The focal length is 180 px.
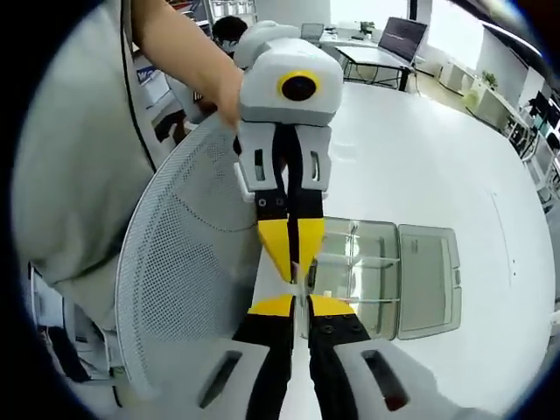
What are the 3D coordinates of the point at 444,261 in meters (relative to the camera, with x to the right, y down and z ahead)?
(0.247, 0.079, 0.221)

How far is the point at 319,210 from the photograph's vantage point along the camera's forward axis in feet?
0.44

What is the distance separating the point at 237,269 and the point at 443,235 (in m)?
0.34

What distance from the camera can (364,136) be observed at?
15.45 inches

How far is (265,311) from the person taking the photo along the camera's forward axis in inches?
3.26

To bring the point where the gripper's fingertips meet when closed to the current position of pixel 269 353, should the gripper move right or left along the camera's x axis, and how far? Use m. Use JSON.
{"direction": "left", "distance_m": 0.021}

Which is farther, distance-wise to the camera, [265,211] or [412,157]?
[412,157]

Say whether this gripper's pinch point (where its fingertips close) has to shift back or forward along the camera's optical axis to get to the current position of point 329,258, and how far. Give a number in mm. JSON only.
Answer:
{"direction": "forward", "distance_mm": 137}

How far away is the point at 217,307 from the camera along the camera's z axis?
0.24 meters

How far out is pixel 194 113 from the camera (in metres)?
0.78

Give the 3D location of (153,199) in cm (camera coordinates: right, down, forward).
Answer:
(-17.3, -1.6, 17.8)

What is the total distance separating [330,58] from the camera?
0.285ft

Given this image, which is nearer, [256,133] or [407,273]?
[256,133]

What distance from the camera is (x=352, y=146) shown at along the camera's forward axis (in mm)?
377

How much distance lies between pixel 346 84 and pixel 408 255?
0.64m

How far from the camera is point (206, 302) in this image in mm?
234

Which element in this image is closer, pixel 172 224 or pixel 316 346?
pixel 316 346

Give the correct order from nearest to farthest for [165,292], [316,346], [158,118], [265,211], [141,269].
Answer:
[316,346] < [265,211] < [141,269] < [165,292] < [158,118]

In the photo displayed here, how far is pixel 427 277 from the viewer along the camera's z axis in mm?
222

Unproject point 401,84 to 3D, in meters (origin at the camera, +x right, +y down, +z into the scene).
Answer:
(0.542, -0.655, 0.653)

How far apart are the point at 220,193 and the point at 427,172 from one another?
42.2cm

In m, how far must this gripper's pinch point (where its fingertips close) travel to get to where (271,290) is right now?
0.14

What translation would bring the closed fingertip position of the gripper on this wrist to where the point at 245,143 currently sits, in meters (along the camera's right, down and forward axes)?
(-0.049, -0.109, 0.003)

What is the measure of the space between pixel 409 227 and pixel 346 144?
0.23 metres

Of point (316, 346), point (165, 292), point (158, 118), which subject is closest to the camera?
point (316, 346)

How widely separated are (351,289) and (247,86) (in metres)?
0.26
